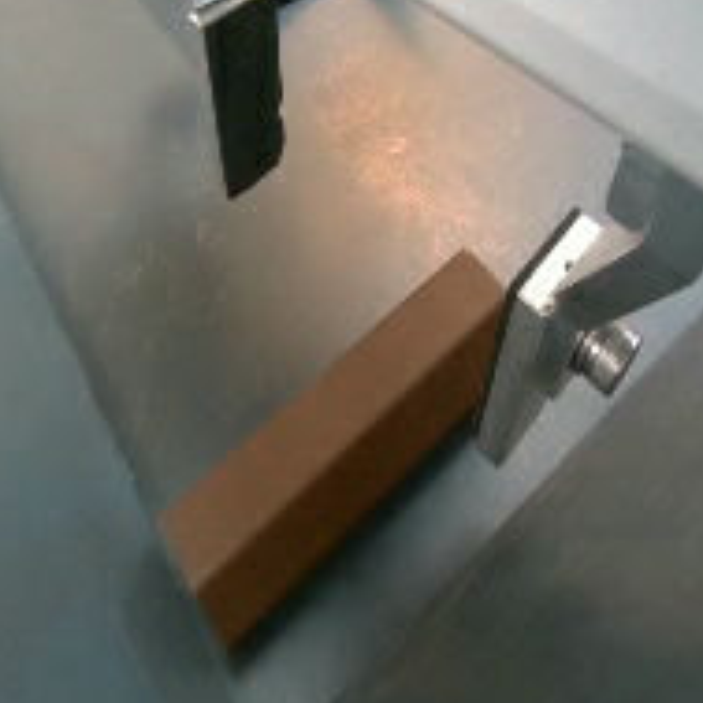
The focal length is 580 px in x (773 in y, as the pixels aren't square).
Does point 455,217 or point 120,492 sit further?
point 455,217

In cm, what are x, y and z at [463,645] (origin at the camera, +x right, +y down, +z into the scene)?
(2.3, 4.6, 12.0)

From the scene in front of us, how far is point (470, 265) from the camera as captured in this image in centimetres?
16.2

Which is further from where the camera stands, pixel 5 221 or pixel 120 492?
pixel 5 221

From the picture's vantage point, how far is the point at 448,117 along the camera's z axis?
9.33 inches

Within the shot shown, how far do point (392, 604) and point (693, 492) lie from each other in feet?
0.24

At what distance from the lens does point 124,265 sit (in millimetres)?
210

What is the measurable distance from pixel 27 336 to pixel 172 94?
0.377 feet

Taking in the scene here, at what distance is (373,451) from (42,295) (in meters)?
0.12

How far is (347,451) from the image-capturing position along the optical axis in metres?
0.14

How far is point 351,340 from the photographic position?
0.623 ft

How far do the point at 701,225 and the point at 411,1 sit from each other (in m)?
0.22

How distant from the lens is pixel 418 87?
0.808 ft

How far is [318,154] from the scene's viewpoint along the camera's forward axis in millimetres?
231

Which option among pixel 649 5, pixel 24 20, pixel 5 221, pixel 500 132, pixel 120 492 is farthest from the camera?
pixel 24 20

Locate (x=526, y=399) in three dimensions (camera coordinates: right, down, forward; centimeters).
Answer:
(3.7, 0.8, 12.3)

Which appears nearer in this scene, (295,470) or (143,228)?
(295,470)

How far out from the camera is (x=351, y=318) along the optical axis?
194mm

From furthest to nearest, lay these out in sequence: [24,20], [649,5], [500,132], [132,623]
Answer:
[24,20], [500,132], [132,623], [649,5]

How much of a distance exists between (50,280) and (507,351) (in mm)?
170

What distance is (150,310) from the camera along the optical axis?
20.0 centimetres

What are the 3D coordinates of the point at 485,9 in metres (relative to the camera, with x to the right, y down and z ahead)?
(0.017, -0.032, 0.075)

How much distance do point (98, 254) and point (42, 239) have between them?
0.03 meters
